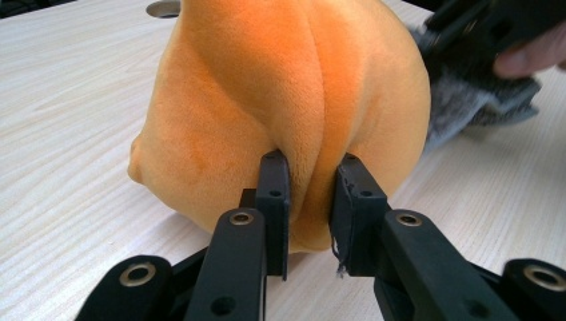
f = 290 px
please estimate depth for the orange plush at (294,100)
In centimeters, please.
10.1 cm or so.

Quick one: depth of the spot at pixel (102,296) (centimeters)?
5.1 cm, roughly.

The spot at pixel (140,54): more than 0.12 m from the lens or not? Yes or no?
yes

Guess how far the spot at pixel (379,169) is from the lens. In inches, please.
About 4.5 in from the camera.

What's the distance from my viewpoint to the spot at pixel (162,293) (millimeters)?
About 53 mm.

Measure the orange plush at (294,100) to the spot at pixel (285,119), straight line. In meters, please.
About 0.015 m.

